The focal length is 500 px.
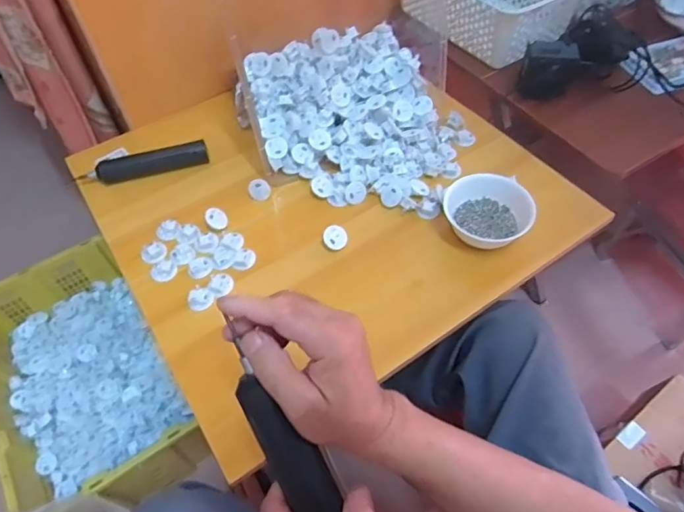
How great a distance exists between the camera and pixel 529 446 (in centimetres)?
54.4

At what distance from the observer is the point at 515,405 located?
0.575 meters

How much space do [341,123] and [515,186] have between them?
0.276 meters

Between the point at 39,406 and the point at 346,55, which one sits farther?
the point at 39,406

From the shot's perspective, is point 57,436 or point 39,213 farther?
point 39,213

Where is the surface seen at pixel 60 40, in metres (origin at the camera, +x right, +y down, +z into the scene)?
(-0.457, -0.352, 0.814)

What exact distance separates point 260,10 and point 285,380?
27.64 inches

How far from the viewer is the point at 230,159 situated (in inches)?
31.04

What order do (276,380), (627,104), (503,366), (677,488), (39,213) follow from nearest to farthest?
1. (276,380)
2. (503,366)
3. (677,488)
4. (627,104)
5. (39,213)

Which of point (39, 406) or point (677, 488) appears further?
point (39, 406)

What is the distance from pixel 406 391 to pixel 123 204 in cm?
51.3

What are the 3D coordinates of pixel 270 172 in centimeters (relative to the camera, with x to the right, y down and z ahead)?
(-10.5, -12.4, 73.6)

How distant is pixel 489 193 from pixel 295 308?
44.3 cm

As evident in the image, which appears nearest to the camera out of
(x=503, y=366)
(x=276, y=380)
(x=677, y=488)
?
(x=276, y=380)

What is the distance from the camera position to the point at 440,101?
0.782 meters

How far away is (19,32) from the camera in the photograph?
2.625 ft

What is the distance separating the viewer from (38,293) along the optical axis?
1042 mm

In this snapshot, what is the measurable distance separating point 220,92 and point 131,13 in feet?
0.584

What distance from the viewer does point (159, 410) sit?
873 mm

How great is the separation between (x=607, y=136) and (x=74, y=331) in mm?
1105

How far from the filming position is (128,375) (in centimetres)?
90.7

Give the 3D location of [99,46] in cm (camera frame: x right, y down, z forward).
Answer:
(-39.2, -34.0, 80.8)

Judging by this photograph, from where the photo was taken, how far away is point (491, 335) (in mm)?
612
